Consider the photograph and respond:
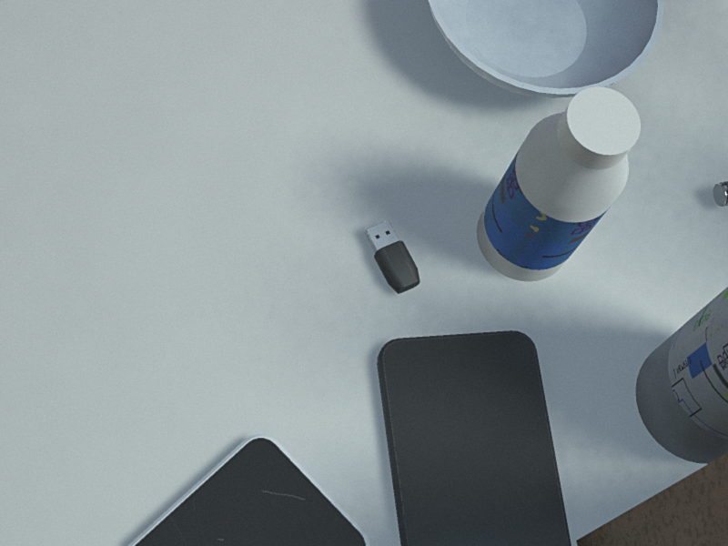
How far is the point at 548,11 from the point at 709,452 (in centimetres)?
23.7

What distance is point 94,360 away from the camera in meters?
0.561

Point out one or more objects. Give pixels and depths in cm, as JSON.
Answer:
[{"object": "USB stick", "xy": [392, 257], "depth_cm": 59.0}]

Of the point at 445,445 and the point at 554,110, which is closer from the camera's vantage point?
the point at 445,445

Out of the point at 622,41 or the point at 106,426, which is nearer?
the point at 106,426

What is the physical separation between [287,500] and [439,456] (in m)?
0.069

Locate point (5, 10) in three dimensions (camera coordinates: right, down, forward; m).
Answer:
(-0.170, -0.124, 0.616)

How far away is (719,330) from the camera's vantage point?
510mm

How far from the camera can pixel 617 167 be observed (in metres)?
0.524

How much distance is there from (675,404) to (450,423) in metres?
0.096

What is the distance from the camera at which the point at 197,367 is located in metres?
0.567

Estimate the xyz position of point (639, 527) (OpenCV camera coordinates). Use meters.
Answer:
(0.105, 0.097, 0.497)

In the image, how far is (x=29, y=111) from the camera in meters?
0.599

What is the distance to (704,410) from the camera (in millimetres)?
540

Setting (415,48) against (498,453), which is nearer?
(498,453)

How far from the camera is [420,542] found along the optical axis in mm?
546

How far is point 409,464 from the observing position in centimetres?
55.8

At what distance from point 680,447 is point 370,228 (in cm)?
16.9
